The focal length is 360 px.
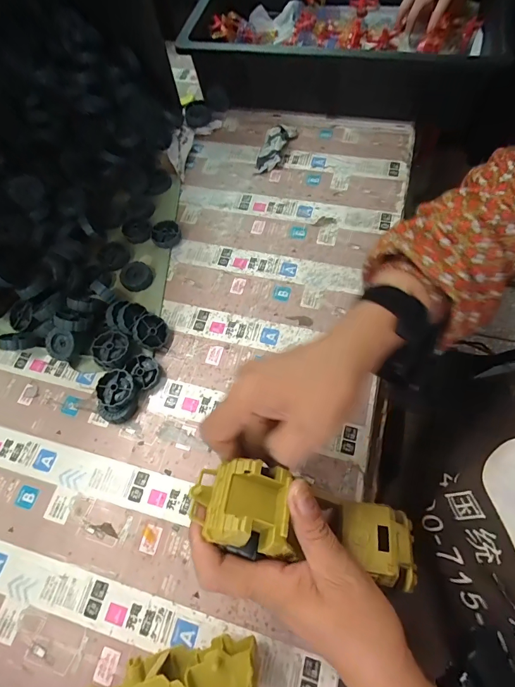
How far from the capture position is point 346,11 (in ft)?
1.77

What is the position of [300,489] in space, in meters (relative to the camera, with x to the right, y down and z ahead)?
(0.029, 0.096, 0.236)

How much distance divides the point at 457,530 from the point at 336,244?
1.076 ft

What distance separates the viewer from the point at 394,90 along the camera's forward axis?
473mm

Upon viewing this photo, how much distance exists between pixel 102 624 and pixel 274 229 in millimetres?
455

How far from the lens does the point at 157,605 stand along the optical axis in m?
0.31

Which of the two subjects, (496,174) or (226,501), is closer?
(226,501)

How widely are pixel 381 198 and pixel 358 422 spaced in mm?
297

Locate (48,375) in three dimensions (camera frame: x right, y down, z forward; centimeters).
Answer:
(-24.0, 3.7, 41.2)

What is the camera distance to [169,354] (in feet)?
1.35

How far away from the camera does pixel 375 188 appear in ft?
1.57

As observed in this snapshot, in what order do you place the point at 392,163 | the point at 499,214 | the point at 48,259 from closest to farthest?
the point at 499,214 < the point at 48,259 < the point at 392,163

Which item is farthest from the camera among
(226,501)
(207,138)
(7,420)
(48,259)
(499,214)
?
(207,138)

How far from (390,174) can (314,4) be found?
0.35 metres

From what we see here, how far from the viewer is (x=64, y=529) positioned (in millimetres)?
342

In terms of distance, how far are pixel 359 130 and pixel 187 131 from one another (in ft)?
0.83

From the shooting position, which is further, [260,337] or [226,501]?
[260,337]

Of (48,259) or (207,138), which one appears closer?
(48,259)

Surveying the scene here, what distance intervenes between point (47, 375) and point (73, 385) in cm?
3.6

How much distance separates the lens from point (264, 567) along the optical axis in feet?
0.77

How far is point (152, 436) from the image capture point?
37.4 centimetres

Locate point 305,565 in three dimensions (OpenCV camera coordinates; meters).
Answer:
(0.031, 0.145, 0.234)

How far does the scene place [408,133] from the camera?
497 millimetres
